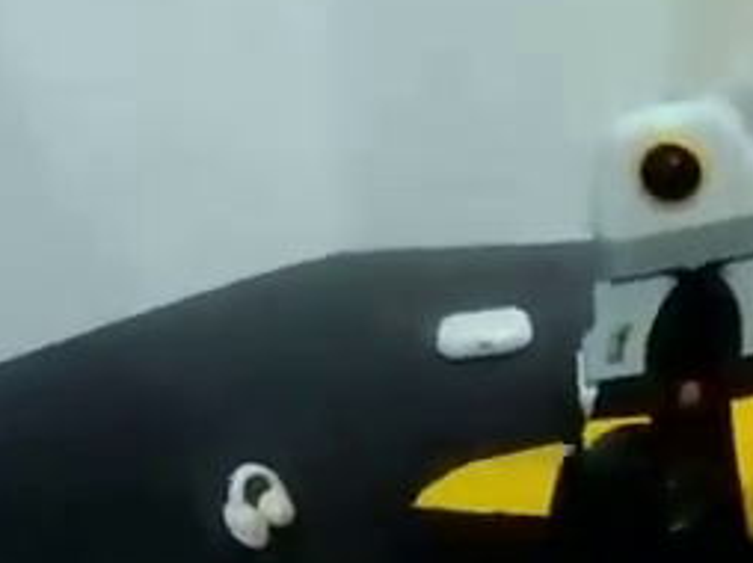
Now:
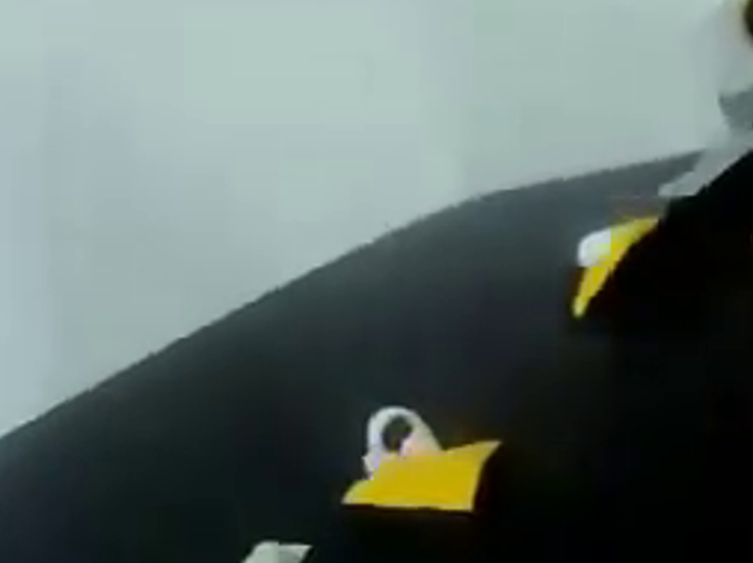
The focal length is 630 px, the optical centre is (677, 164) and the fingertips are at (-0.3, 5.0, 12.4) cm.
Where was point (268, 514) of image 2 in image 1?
[139, 547]
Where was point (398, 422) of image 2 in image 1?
[257, 480]
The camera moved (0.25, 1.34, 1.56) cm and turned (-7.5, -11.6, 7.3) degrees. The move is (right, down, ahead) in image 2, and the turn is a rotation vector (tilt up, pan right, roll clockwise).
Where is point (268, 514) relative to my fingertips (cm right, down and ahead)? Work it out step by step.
Same point in image 1: (139, 547)
Lens distortion: too large to triangulate
Depth by eye ~ 15.8 cm
Right of the camera ~ -14.2 cm
Down from the camera ~ 12.1 cm
Offset = (right, down, depth) - fingertips = (-14.2, 12.1, 15.8) - (-0.3, 5.0, 12.4) = (-13.9, 7.1, 3.4) cm
Between the fingers? no
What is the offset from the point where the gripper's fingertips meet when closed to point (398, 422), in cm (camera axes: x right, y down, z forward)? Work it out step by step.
Same point in image 1: (257, 480)
Lens distortion: too large to triangulate
Depth by eye ~ 17.7 cm
Right of the camera ~ -9.0 cm
Down from the camera ~ 8.4 cm
Offset = (right, down, depth) - fingertips = (-9.0, 8.4, 17.7) - (-0.3, 5.0, 12.4) = (-8.7, 3.4, 5.3) cm
Between the fingers? no
